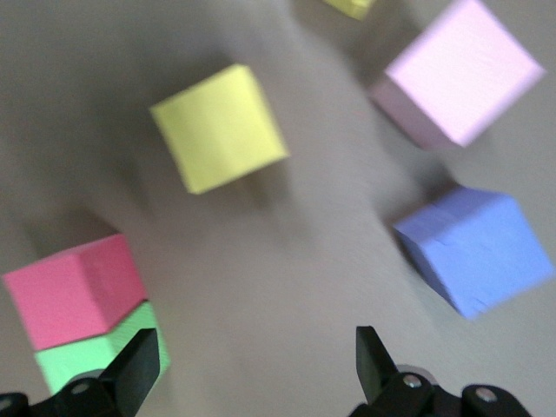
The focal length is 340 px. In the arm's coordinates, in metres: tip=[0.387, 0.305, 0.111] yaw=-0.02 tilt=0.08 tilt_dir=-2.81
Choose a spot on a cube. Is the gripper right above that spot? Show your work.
Cube: pixel (466, 69)
Where the gripper would land: (276, 261)
Offset right in the picture ≈ 0.114 m
Offset up in the picture ≈ 0.133 m
Picture right, in the arm's axes = (cos(yaw), sin(yaw)) = (cos(-0.02), sin(-0.02)) = (1.000, -0.020)
Picture up, in the arm's axes = (-sin(yaw), cos(yaw)) = (0.020, 1.000)
Move = offset right * picture right + offset up * picture up = 0.114 * (1.000, -0.020) + 0.133 * (0.020, 1.000) = (0.117, 0.131) m
Goal = tip + move = (0.387, 0.305) + (0.117, 0.131) = (0.504, 0.436) m
Distance to move = sqrt(0.117^2 + 0.131^2) = 0.176 m
Lined up (within 0.02 m)? 0.176 >= 0.02, so no
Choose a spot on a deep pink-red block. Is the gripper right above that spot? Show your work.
Deep pink-red block: pixel (74, 294)
Where the gripper would land: (276, 261)
Offset right in the picture ≈ -0.140 m
Offset up in the picture ≈ -0.010 m
Picture right, in the arm's axes = (cos(yaw), sin(yaw)) = (cos(-0.02), sin(-0.02)) = (1.000, -0.020)
Picture up, in the arm's axes = (-sin(yaw), cos(yaw)) = (0.020, 1.000)
Move = offset right * picture right + offset up * picture up = -0.140 * (1.000, -0.020) + (-0.010) * (0.020, 1.000) = (-0.140, -0.007) m
Goal = tip + move = (0.387, 0.305) + (-0.140, -0.007) = (0.247, 0.298) m
Distance to move = sqrt((-0.140)^2 + (-0.007)^2) = 0.140 m
Lined up (within 0.02 m)? 0.140 >= 0.02, so no
